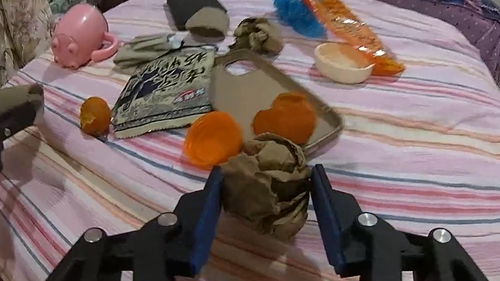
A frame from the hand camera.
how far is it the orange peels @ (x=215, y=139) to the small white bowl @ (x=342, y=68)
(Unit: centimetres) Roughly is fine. 13 cm.
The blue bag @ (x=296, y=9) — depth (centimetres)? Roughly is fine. 31 cm.
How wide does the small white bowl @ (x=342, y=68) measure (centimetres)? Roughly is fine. 6 cm.
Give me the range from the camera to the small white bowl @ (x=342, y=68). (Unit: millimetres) 230 mm.
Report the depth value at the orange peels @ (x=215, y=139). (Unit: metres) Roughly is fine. 0.17 m.
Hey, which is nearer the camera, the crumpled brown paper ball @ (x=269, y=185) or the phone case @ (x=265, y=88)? The crumpled brown paper ball.
